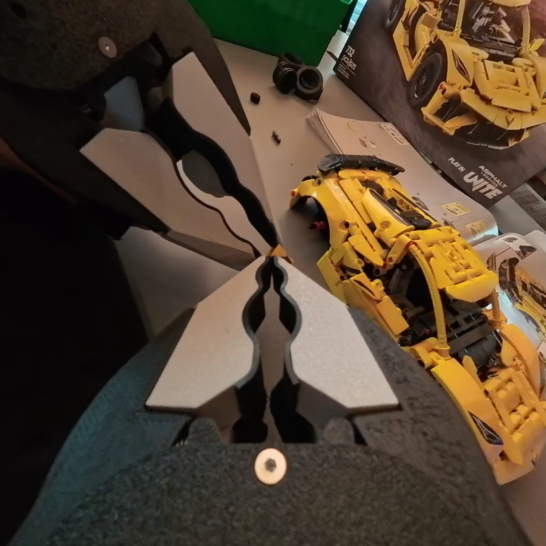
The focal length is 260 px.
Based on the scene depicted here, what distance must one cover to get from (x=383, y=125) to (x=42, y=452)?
0.555m

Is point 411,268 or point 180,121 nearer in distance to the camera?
point 180,121

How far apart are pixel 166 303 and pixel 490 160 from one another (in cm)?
49.6

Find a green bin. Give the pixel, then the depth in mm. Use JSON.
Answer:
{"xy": [260, 9], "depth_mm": 401}

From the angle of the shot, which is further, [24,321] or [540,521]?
[540,521]

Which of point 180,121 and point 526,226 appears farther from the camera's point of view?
point 526,226

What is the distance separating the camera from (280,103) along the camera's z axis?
0.380m

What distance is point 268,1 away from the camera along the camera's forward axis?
1.299ft

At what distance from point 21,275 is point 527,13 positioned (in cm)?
57.8

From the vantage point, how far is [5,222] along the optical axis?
0.143m

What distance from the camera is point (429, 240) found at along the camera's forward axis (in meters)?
0.193

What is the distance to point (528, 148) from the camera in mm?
368

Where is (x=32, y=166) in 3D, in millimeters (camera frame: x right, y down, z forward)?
(-81, -36, 91)

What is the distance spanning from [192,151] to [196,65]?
0.037 m

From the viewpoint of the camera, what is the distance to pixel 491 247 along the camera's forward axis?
321 mm

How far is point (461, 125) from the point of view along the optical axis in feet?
1.349

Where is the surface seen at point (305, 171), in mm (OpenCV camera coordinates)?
(38, -116, 310)

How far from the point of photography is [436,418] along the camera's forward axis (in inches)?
2.32
